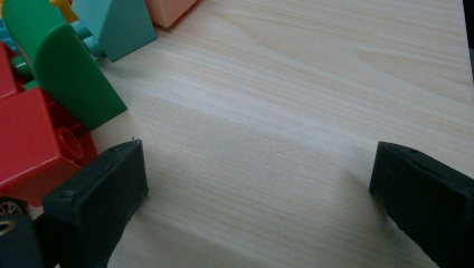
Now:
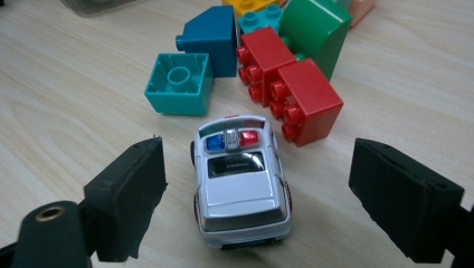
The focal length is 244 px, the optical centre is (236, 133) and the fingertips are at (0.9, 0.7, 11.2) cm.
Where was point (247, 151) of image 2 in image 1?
out of view
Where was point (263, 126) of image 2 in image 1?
out of view
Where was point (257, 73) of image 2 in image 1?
out of view
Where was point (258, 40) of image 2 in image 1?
out of view
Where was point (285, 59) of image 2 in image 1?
[1, 92]
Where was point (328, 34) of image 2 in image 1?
[37, 47]
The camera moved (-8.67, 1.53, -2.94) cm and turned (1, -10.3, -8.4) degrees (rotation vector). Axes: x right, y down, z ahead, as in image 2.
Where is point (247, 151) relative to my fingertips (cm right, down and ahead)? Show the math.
Same point in image 1: out of view, so can't triangulate
Estimated depth ≈ 9.9 cm
Right of the camera = (x − centre x) × depth / focal length = (247 − 236) × 9.9 / 244 = 0.4 cm
Down from the camera = (y − centre y) × depth / focal length = (151 − 133) × 9.9 / 244 = 0.7 cm
From the fingertips = (right, down, depth) − fingertips = (0.4, 0.7, 9.9) − (0.9, 0.7, 11.2) = (-0.5, 0.0, -1.3) cm
If I closed now, would that point be between the fingertips? yes
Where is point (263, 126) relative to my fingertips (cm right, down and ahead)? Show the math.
Same point in image 1: out of view, so can't triangulate
Estimated depth ≈ 10.7 cm
Right of the camera = (x − centre x) × depth / focal length = (263 − 236) × 10.7 / 244 = 1.2 cm
Down from the camera = (y − centre y) × depth / focal length = (126 − 133) × 10.7 / 244 = -0.3 cm
From the fingertips = (right, down, depth) − fingertips = (1.2, -0.3, 10.7) − (0.9, 0.7, 11.2) = (0.3, -1.0, -0.5) cm
If I closed now, would that point be between the fingertips? maybe
